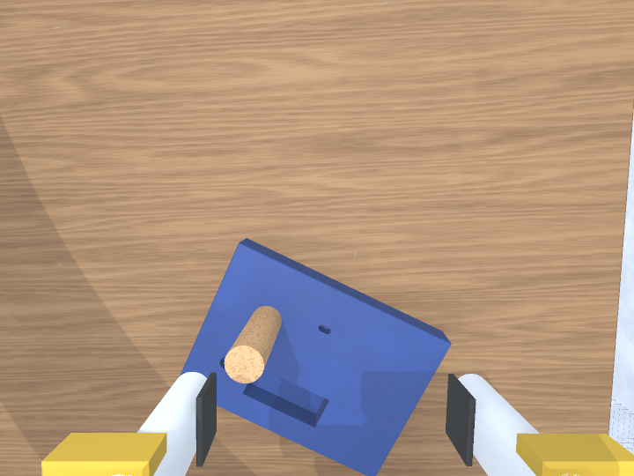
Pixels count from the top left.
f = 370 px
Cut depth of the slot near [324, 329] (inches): 0.3 inches
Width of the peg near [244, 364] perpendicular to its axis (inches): 0.7 inches
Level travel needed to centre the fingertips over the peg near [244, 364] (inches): 1.6 inches
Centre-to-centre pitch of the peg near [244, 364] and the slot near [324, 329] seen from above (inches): 1.4 inches
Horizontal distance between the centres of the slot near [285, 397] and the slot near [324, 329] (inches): 1.9 inches
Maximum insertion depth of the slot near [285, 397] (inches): 0.5 inches
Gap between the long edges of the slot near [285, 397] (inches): 0.8 inches
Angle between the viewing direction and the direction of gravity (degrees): 9 degrees
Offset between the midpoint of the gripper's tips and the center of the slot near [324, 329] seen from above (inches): 0.4 inches
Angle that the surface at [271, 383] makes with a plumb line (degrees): 90 degrees
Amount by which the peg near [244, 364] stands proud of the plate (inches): 2.1 inches
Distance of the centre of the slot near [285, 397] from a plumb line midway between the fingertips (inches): 2.3 inches
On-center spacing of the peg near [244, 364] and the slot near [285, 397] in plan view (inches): 1.9 inches
